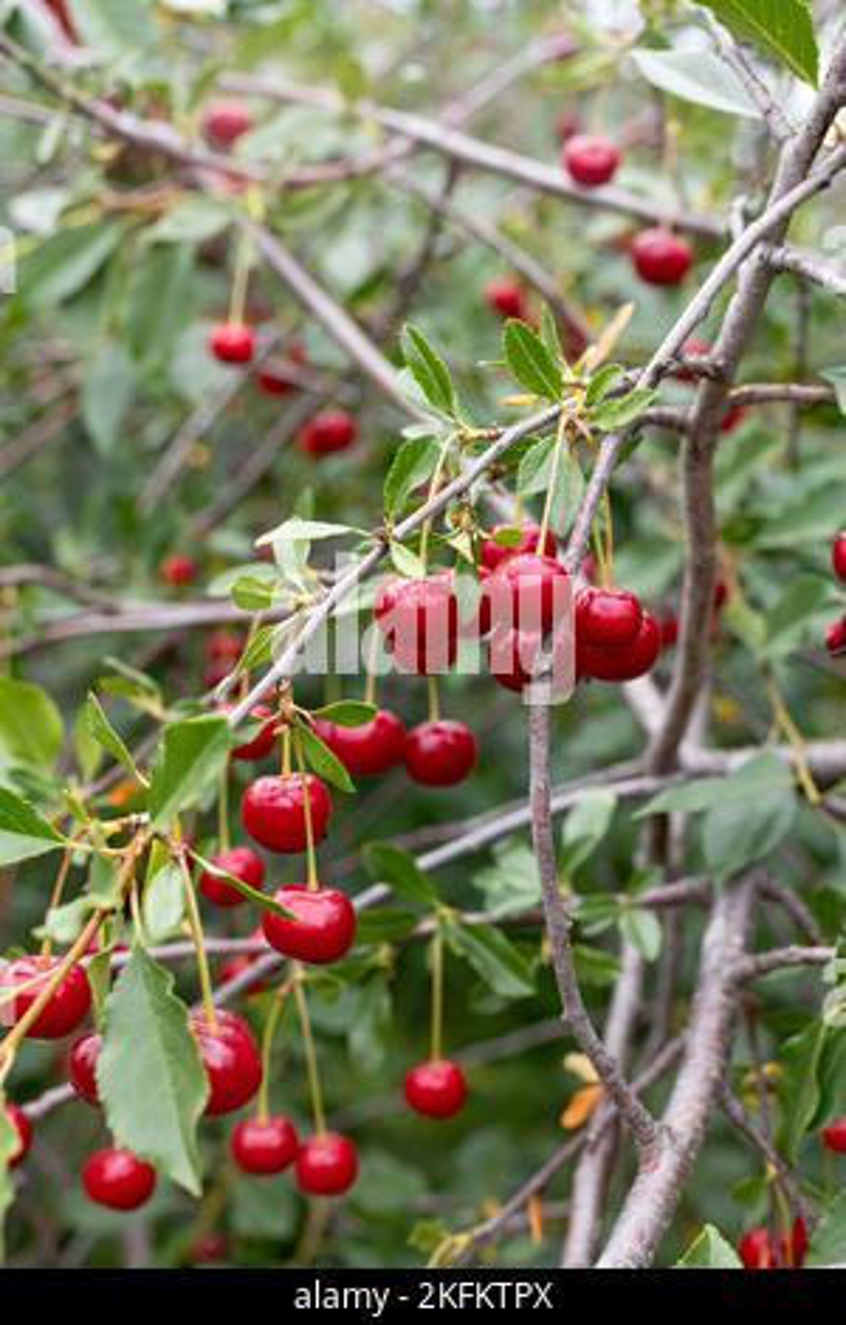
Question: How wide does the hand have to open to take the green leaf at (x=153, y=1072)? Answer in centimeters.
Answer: 1.8 centimeters

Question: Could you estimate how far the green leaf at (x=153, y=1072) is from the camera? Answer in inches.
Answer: 16.4 inches

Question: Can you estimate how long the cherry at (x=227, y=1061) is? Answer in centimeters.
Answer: 1.9 centimeters

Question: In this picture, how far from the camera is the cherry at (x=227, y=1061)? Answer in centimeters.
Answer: 45.8 centimeters

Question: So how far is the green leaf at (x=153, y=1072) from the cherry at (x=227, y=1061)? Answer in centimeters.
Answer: 4.2 centimeters

